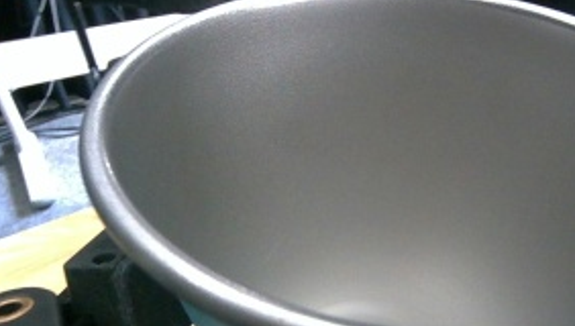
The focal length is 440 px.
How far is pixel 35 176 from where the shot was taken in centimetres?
159.6

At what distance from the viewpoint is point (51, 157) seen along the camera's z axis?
5.673 feet

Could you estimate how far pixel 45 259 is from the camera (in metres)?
0.398

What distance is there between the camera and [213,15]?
96 mm

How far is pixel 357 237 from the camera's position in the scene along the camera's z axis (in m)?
0.141

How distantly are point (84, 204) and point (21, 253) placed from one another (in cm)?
118.5

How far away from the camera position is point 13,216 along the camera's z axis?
1.477 m

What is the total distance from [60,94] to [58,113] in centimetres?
8.0

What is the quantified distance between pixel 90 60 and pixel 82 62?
697 millimetres

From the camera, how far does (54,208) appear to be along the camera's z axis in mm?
1489

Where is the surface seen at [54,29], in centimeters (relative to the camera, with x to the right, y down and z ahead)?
(-87.7, -50.4, 183.0)

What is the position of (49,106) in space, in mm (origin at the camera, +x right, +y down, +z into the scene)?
(-987, -231, 2007)

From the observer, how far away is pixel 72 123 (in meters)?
1.940

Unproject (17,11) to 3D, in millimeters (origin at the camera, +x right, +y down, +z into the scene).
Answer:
(-967, -546, 1761)

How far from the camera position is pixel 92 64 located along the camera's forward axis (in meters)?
1.050
